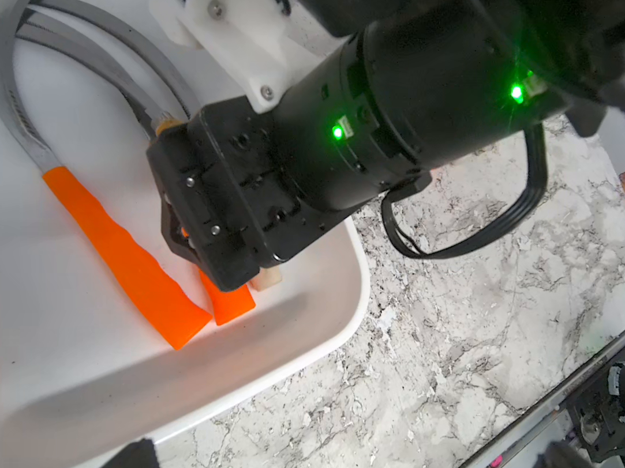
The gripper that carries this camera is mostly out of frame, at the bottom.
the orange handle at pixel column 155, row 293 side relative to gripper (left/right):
Left.
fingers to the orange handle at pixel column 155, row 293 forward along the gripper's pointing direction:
165 millimeters.
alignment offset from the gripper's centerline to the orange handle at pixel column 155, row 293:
Left by 128 millimeters; down by 69 millimeters.
